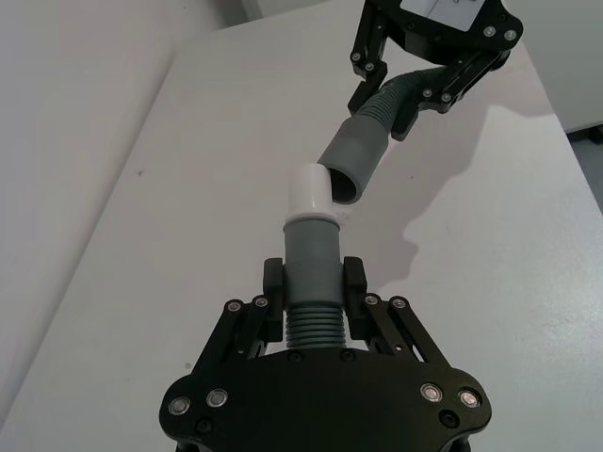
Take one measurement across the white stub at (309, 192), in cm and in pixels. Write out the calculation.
Real size ≈ 2.0 cm
Endpoints: (288, 194), (331, 192)
Size in pixels = √((331 − 288)² + (194 − 192)²) = 43 px
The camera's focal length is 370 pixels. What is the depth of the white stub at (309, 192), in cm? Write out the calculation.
Depth = focal length × real size ÷ size in pixels = 370 × 2.0 ÷ 43 = 17.2 cm
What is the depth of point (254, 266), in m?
0.351
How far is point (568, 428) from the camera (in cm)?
21.8
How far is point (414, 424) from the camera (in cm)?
9.9
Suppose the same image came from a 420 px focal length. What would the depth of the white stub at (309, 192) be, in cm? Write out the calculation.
Depth = focal length × real size ÷ size in pixels = 420 × 2.0 ÷ 43 = 19.5 cm
